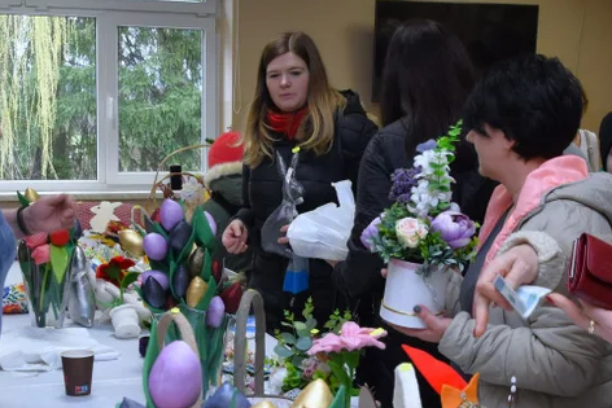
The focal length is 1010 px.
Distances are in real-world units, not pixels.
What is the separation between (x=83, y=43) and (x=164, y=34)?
515 mm

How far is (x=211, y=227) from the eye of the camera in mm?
2167

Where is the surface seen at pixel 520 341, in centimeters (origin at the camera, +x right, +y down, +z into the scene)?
(36, 23, 169)

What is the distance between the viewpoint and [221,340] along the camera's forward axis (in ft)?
6.71

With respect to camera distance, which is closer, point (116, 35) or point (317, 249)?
point (317, 249)

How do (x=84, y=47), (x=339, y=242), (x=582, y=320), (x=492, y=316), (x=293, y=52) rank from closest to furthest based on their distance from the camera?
(x=582, y=320) < (x=492, y=316) < (x=339, y=242) < (x=293, y=52) < (x=84, y=47)

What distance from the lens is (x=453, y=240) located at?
1.90m

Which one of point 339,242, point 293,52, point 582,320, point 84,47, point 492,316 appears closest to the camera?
point 582,320

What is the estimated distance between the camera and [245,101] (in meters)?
6.67

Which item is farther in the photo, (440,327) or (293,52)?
(293,52)

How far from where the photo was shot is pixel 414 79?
2935mm

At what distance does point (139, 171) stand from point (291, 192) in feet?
12.3

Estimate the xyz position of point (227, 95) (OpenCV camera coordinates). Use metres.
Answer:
(-0.51, -0.71, 6.67)

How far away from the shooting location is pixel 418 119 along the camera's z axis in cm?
289

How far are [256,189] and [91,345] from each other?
0.80m

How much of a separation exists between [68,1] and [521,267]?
5271 mm

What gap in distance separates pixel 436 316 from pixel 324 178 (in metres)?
1.36

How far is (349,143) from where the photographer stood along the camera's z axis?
3.26m

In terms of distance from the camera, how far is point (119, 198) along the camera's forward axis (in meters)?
6.51

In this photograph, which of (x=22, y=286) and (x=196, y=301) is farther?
(x=22, y=286)

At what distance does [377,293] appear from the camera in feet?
9.03

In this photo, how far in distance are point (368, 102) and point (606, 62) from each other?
1944 mm

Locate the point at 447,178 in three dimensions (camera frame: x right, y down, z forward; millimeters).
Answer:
(270, -48, 1911)
